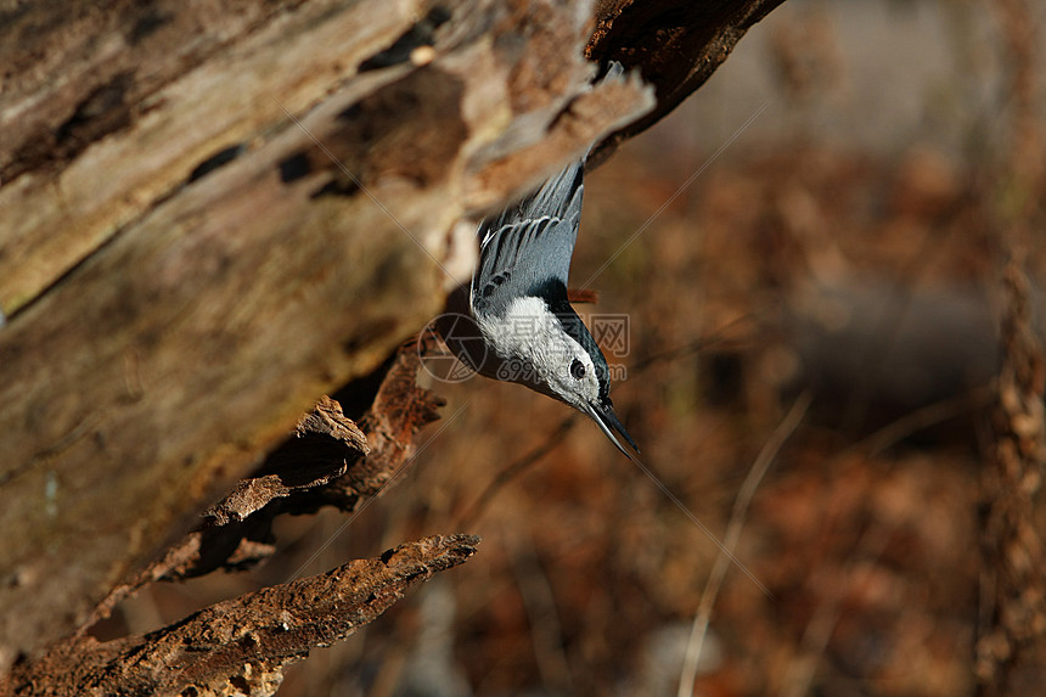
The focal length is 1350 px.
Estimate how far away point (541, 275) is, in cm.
40.5
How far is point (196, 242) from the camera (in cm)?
29.0
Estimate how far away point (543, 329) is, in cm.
40.5
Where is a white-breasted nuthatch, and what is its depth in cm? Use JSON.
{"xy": [535, 304], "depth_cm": 40.4}
